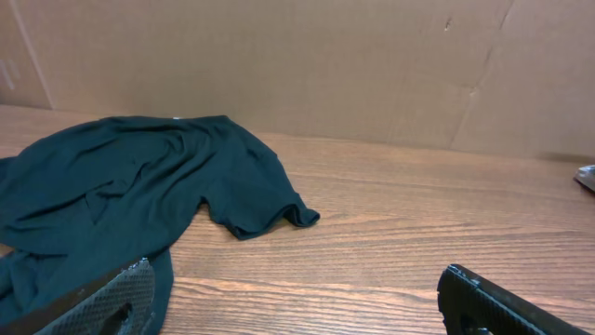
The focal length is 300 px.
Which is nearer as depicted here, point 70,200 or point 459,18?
point 70,200

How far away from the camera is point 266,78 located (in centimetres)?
55.8

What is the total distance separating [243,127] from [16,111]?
1.386ft

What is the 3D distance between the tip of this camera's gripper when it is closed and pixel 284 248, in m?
0.249

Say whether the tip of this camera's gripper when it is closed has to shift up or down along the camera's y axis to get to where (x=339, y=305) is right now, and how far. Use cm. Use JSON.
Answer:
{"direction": "down", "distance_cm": 9.5}

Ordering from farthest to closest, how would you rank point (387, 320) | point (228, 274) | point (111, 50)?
point (111, 50) > point (228, 274) > point (387, 320)

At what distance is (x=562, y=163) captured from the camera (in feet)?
2.191

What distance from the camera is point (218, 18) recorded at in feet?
1.634

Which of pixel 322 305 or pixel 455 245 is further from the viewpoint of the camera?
pixel 455 245

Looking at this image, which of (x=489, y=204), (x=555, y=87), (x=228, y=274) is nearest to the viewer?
(x=228, y=274)

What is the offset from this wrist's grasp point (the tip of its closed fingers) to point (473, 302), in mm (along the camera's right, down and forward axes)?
(46, 1, -18)

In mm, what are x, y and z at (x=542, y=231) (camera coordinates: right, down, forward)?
(352, 90, 431)

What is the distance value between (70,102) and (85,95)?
1.52 inches

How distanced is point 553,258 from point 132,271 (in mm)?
485

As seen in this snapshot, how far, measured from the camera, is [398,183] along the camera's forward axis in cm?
49.6

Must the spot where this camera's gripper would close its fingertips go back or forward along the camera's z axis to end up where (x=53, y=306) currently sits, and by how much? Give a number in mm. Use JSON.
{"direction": "back", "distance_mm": 33}

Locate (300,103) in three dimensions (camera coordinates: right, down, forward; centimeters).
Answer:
(0.4, -12.6, 58.8)

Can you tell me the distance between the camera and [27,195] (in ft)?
1.057

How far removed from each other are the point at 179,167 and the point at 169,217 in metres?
0.112

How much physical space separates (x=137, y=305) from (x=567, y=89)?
79.7 cm

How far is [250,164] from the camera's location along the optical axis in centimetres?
44.8

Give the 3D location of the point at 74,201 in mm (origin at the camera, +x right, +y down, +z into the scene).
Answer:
(-252, 37, 337)

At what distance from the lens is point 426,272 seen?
33.3cm

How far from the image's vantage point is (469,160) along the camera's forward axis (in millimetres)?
618

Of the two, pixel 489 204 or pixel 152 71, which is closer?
pixel 489 204

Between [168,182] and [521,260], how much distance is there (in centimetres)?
45.1

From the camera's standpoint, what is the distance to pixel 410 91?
0.582m
